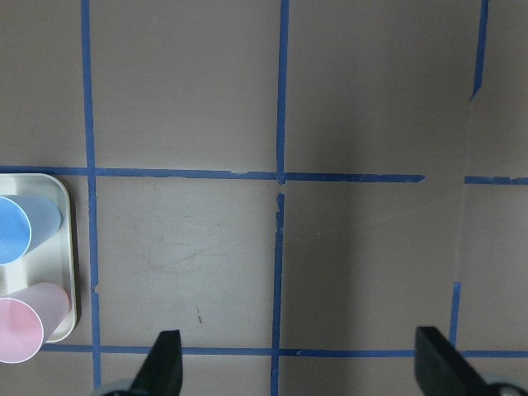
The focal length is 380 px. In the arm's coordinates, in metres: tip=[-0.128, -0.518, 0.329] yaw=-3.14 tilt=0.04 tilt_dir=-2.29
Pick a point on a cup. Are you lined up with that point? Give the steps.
Cup: pixel (34, 311)
Spot straight below the gripper: (271, 221)
Gap right in the picture ≈ -0.264 m
Gap up in the picture ≈ -0.082 m
Picture right, in the arm's axes = (cos(yaw), sin(yaw)) = (cos(-3.14), sin(-3.14)) = (-1.000, -0.002)
Picture up, in the arm's axes = (-sin(yaw), cos(yaw)) = (0.002, -1.000)
Move = gap right × picture right + gap up × picture up = -0.264 × (-1.000, -0.002) + (-0.082) × (0.002, -1.000) = (0.264, 0.083) m
New position = tip + move = (-0.128, -0.518) + (0.264, 0.083) = (0.136, -0.435) m
Length of the move = √(0.264² + 0.083²) = 0.277 m
Lined up (within 0.02 m)? 0.277 ≥ 0.02, so no
